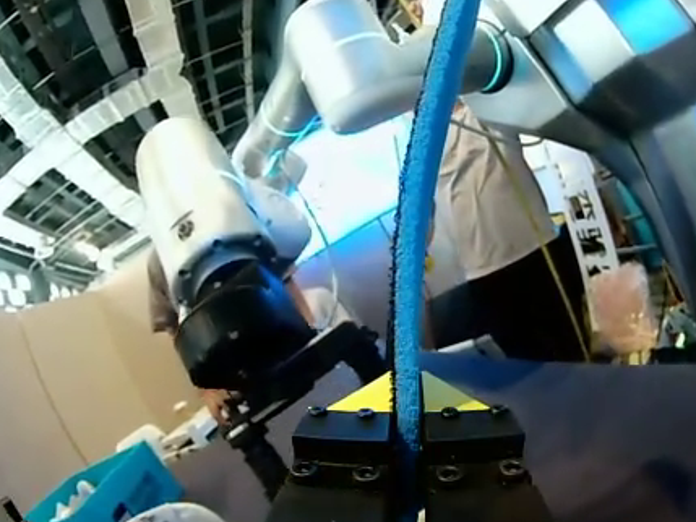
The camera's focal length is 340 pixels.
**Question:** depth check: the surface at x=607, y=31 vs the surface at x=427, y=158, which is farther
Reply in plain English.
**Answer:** It would be the surface at x=607, y=31.

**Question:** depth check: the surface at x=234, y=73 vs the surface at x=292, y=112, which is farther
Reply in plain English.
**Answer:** It would be the surface at x=234, y=73.

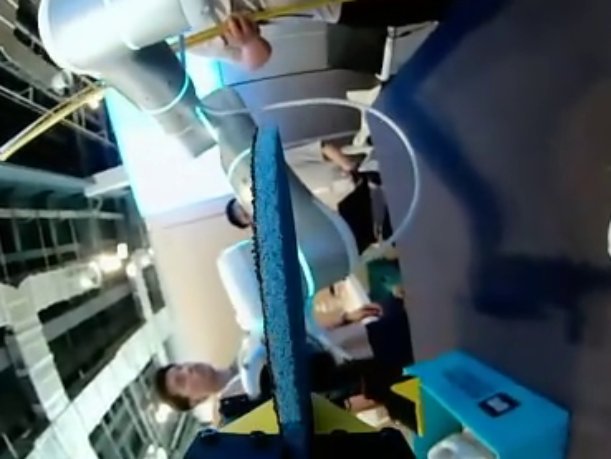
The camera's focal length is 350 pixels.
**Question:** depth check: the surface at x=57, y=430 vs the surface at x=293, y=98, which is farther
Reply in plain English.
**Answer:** It would be the surface at x=57, y=430.

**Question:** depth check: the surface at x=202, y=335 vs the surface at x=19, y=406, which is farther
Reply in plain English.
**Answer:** It would be the surface at x=19, y=406.

